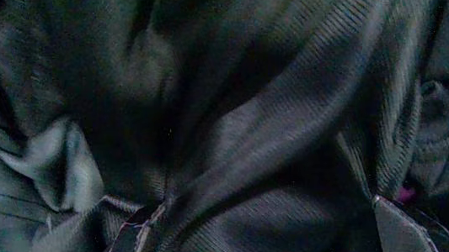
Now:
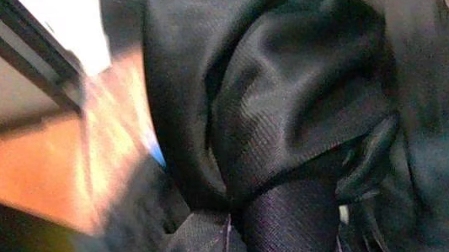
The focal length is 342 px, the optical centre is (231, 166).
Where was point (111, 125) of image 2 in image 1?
out of view
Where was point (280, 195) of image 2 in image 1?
moved
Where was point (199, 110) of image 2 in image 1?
moved
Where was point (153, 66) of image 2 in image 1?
moved
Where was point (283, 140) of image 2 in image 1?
moved
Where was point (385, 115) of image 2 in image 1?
moved
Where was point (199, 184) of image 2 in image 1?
on the gripper
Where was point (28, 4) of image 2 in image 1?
out of view
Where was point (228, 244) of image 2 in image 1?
on the gripper
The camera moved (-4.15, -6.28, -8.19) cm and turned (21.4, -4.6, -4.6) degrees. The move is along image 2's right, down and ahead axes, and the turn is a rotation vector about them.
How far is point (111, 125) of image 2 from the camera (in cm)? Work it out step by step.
In image 1: out of view, so can't triangulate
Depth by eye ~ 86.3 cm
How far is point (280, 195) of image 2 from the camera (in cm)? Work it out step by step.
In image 1: it moved, so can't triangulate
Depth by eye ~ 7.6 cm
